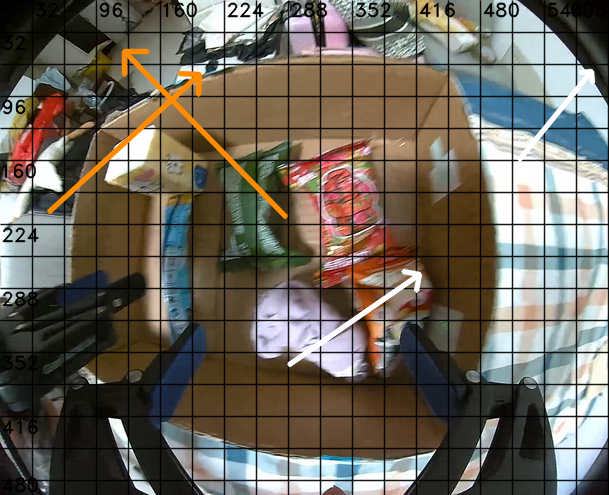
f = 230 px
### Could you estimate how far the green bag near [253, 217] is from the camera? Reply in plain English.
About 17.4 centimeters.

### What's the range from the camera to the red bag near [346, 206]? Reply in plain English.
18.1 centimeters, roughly.

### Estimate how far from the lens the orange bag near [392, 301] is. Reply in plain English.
Around 14.9 centimeters.

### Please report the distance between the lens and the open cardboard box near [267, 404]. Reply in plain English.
Estimated at 15.3 centimeters.

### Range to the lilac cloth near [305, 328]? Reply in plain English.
The depth is 16.5 centimeters.

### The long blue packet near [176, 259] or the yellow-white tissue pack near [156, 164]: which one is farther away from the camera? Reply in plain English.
That's the long blue packet.

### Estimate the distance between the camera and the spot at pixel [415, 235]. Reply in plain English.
I'd estimate 20.1 centimeters.

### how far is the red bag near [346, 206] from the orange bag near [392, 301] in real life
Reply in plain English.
It comes to 8.2 centimeters.

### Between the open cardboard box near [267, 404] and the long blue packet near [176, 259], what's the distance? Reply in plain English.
Roughly 15.7 centimeters in a straight line.

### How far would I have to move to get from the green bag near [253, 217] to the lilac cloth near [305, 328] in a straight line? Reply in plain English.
Straight line: 9.0 centimeters.

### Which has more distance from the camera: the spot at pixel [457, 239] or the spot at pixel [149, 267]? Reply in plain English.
The spot at pixel [149, 267] is more distant.

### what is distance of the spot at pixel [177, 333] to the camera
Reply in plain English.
Maybe 20.7 centimeters.

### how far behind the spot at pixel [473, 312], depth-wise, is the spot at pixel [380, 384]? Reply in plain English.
Just about 7.2 centimeters.

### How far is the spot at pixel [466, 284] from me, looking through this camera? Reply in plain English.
The depth is 12.3 centimeters.

